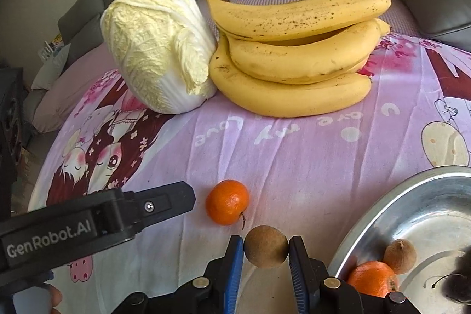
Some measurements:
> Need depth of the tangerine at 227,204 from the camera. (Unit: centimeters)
15.7 centimeters
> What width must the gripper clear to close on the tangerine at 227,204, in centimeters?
3.2 centimeters
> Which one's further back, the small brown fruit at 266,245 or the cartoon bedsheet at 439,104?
the cartoon bedsheet
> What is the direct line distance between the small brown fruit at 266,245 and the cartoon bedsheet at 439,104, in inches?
9.3 inches
